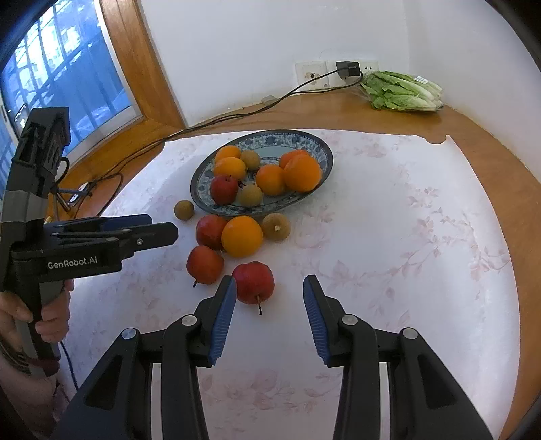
Query: How much jaw opening does the small brown fruit seen at <277, 226> require?
Result: The real-world width of the small brown fruit seen at <277, 226> is close to 0.9 inches.
Query: Between the plugged-in charger seen at <348, 69> and the plate seen at <269, 144>, what's the distance?
Result: The plugged-in charger seen at <348, 69> and the plate seen at <269, 144> sit about 14.0 inches from each other.
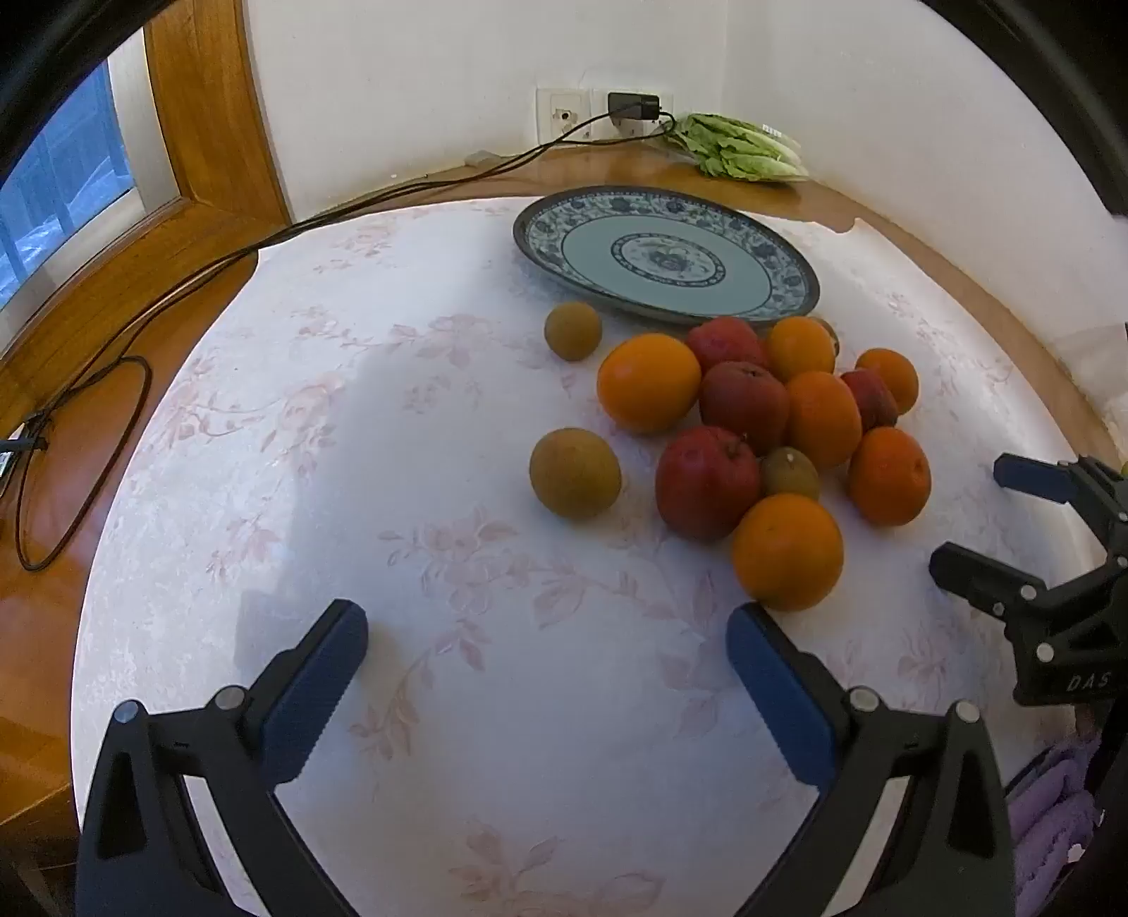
Query: How much jaw opening does the brownish round fruit seen at <573, 326> require?
Result: The real-world width of the brownish round fruit seen at <573, 326> is close to 0.9 inches.
Query: Between the large orange seen at <789, 552> and the brownish round fruit seen at <573, 326>, what's the distance?
Result: The large orange seen at <789, 552> and the brownish round fruit seen at <573, 326> sit about 4.5 inches from each other.
